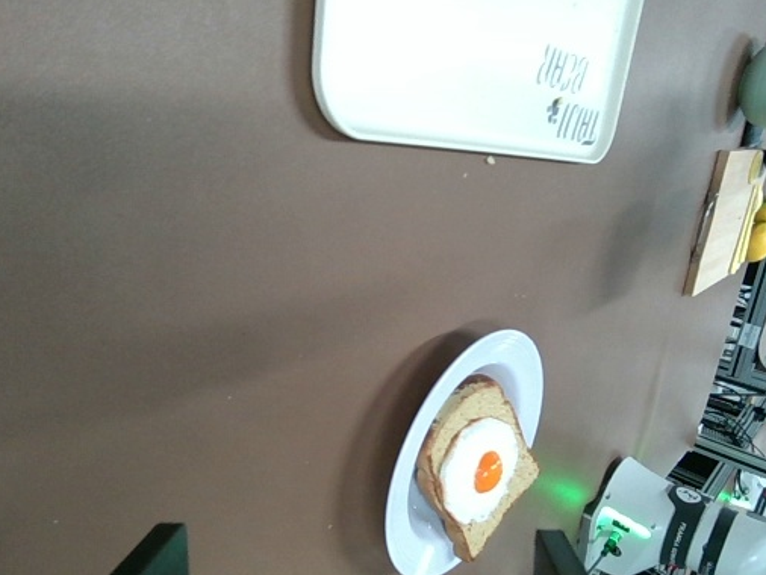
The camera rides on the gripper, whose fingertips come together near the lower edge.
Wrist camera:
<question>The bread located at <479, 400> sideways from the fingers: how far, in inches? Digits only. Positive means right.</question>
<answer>3.0</answer>
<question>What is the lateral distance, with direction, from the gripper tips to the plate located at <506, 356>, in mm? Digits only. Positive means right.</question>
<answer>98</answer>
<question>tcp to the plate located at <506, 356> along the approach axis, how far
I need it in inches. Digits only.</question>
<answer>12.7</answer>
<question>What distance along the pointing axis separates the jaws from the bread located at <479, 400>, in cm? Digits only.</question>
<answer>31.8</answer>
